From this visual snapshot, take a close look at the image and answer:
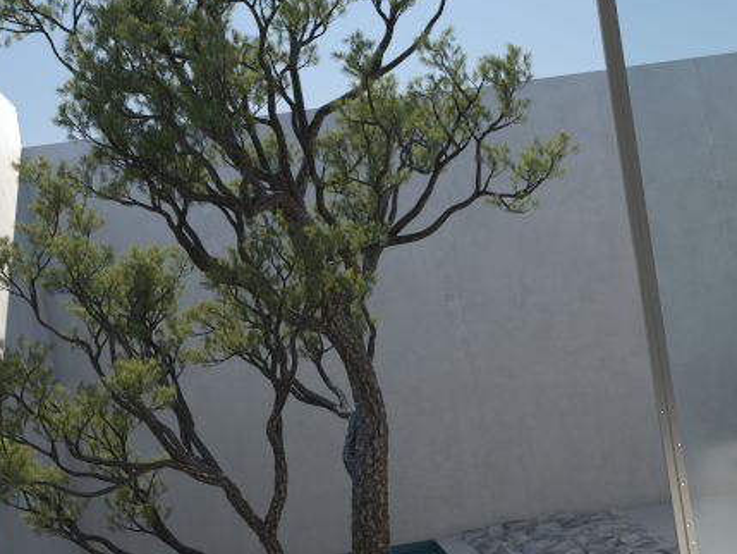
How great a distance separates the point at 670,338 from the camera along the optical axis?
11.9 ft

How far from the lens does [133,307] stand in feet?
22.7

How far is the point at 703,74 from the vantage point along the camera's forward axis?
3668 millimetres

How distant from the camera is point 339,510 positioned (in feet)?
30.7

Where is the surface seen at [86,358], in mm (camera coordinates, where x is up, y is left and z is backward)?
(-504, 1722, -9361)

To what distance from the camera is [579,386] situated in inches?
374

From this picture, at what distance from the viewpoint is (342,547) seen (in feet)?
30.7

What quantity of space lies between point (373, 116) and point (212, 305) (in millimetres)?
2008

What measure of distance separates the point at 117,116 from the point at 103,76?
0.88 feet

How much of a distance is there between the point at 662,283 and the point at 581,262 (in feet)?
19.6

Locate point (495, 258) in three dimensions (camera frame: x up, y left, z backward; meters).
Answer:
(0.11, -0.80, -9.53)

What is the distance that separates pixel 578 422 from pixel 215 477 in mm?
3690

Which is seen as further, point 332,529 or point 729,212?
point 332,529

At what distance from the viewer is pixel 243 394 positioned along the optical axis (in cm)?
939

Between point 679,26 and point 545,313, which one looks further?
point 545,313

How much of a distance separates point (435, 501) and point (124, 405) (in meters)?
3.41

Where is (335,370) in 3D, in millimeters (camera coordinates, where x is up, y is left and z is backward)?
(-584, 201, -9425)

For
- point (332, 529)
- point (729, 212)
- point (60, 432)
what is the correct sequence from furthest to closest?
1. point (332, 529)
2. point (60, 432)
3. point (729, 212)

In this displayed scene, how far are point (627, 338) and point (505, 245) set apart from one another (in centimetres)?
97

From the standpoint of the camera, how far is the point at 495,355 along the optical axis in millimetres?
9485

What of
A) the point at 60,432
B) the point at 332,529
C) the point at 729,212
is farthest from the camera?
the point at 332,529

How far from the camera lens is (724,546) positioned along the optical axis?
3588 millimetres
